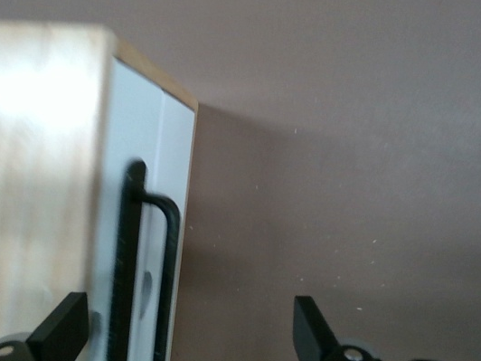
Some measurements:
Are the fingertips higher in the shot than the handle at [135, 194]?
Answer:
No.
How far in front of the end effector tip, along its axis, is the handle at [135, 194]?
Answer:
0.054 m.
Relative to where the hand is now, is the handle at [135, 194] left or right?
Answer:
Pretty sure it's left.
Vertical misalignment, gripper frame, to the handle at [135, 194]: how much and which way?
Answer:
0.050 m up in the tool frame.
